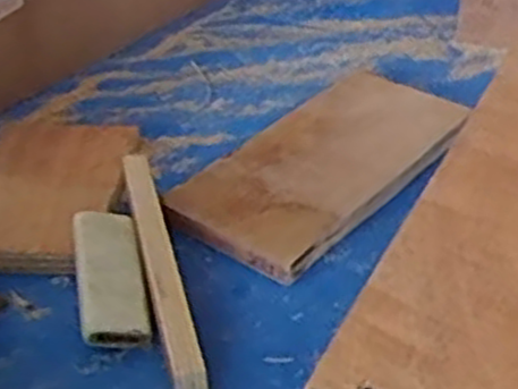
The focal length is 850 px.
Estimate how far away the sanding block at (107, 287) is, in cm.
55.0
